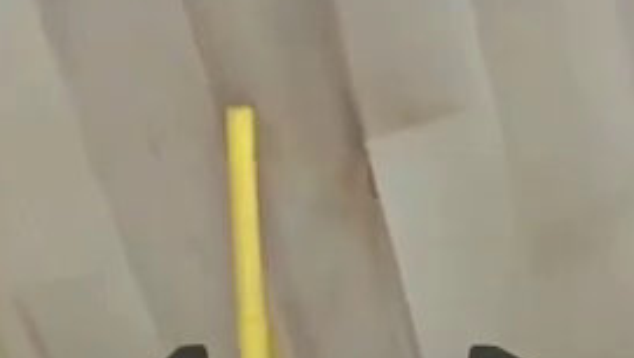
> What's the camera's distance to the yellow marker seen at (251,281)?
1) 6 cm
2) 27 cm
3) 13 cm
2
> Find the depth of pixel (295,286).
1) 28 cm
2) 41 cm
1
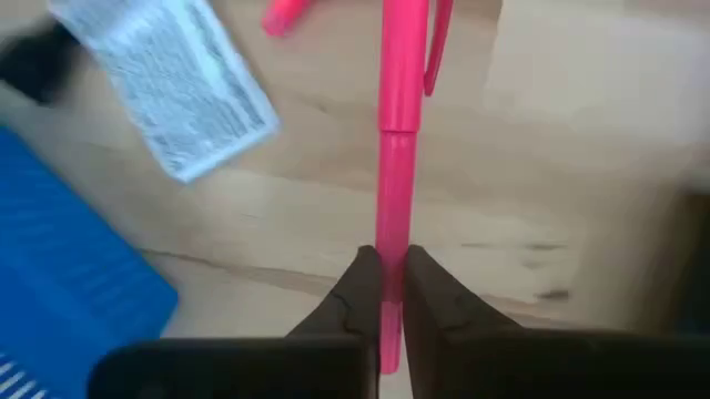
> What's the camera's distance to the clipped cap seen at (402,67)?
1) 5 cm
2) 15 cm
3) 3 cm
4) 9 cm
4
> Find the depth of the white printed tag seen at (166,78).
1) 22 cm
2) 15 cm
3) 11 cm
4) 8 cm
2
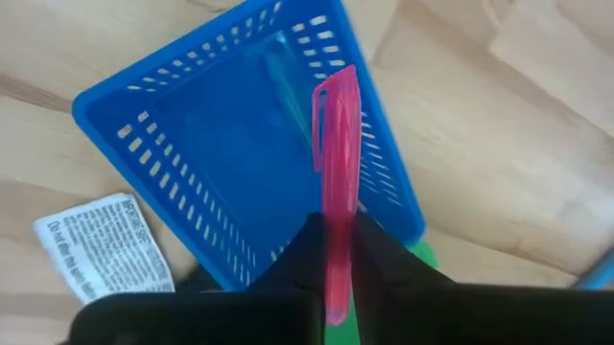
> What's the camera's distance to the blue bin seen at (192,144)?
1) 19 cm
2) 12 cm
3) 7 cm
1
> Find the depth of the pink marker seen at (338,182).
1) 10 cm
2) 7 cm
1
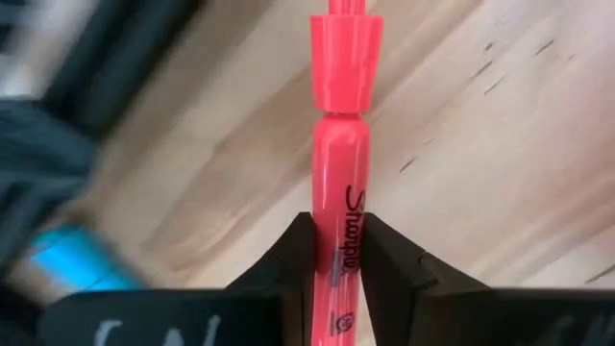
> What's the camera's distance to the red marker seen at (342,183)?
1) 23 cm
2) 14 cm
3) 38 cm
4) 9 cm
4
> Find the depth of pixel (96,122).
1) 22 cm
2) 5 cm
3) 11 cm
3
